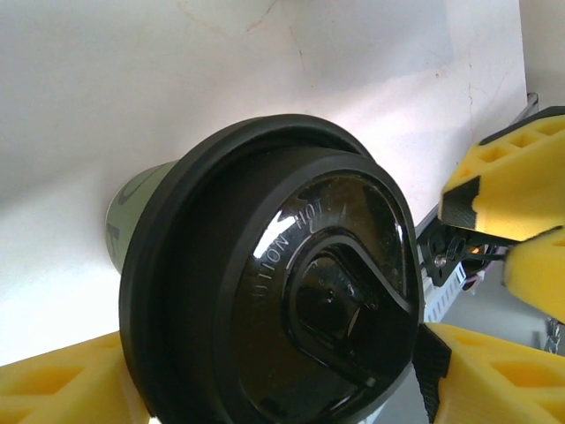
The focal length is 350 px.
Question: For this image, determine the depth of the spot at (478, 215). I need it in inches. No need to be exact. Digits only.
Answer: 6

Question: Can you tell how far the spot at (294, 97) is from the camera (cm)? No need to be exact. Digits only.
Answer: 24

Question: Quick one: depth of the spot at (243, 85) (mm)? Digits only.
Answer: 209

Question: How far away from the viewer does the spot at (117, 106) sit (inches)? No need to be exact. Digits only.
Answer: 7

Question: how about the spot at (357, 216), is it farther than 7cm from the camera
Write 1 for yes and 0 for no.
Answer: 1

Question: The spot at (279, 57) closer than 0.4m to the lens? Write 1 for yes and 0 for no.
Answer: 1

